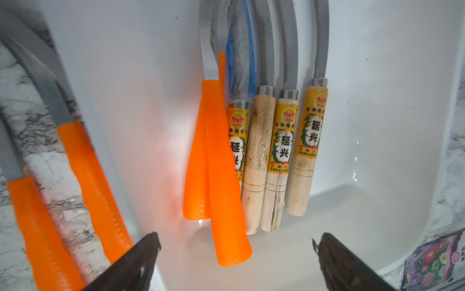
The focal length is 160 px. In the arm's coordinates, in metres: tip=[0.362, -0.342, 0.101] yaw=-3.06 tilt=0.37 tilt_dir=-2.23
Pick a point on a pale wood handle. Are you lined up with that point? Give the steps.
Pale wood handle: pixel (257, 153)
Going straight down, the gripper lands at: (223, 209)
Gap right in the picture ≈ 0.036 m
Gap up in the picture ≈ 0.034 m
Picture right, in the arm's axes = (cos(yaw), sin(yaw)) = (cos(-3.06), sin(-3.06)) = (-0.997, -0.082)
Picture up, in the arm's axes = (-sin(yaw), cos(yaw)) = (0.082, -0.997)
Move = gap right × picture right + gap up × picture up = 0.036 × (-0.997, -0.082) + 0.034 × (0.082, -0.997) = (-0.033, -0.037) m
Goal = tip + move = (0.362, -0.342) + (-0.033, -0.037) = (0.329, -0.379) m
Distance to move = √((-0.033)² + (-0.037)²) = 0.050 m
Lined up (within 0.02 m)? 0.050 ≥ 0.02, so no
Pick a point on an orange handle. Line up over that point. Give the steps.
Orange handle: pixel (55, 272)
Going straight down, the gripper lands at: (223, 209)
Gap right in the picture ≈ -0.145 m
Gap up in the picture ≈ -0.060 m
Picture right, in the arm's axes = (cos(yaw), sin(yaw)) = (cos(-3.06), sin(-3.06)) = (-0.997, -0.082)
Picture up, in the arm's axes = (-sin(yaw), cos(yaw)) = (0.082, -0.997)
Move = gap right × picture right + gap up × picture up = -0.145 × (-0.997, -0.082) + (-0.060) × (0.082, -0.997) = (0.140, 0.072) m
Goal = tip + move = (0.362, -0.342) + (0.140, 0.072) = (0.502, -0.270) m
Distance to move = √(0.140² + 0.072²) = 0.157 m
Lined up before moving (within 0.02 m)? 0.157 ≥ 0.02, so no
